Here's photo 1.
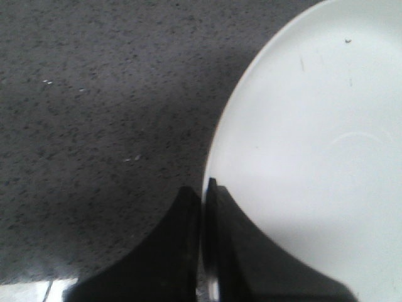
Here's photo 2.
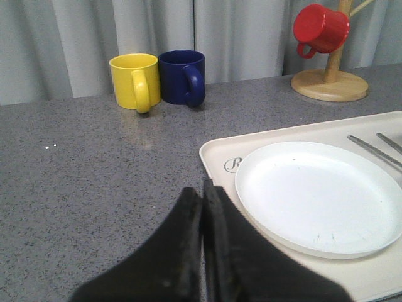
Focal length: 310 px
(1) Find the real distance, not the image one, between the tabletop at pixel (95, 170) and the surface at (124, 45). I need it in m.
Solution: 0.287
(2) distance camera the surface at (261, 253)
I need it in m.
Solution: 0.073
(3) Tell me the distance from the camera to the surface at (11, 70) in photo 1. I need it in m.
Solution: 0.221
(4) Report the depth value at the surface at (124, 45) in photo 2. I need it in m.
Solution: 0.599
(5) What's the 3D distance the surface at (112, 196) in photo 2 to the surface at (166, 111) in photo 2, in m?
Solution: 0.227
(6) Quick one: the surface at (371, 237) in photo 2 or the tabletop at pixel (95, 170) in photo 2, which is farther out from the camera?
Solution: tabletop at pixel (95, 170) in photo 2
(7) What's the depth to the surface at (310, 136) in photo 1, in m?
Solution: 0.154
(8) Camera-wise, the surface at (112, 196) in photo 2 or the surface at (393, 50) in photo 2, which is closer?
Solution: surface at (112, 196) in photo 2
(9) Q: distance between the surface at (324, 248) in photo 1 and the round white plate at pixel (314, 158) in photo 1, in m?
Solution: 0.046
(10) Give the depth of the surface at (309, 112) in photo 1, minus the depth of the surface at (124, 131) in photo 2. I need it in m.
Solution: -0.352
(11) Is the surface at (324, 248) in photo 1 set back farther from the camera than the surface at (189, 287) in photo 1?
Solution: Yes
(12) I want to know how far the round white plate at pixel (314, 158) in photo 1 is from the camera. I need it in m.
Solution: 0.154
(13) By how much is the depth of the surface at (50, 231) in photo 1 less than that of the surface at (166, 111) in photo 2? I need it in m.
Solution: 0.357
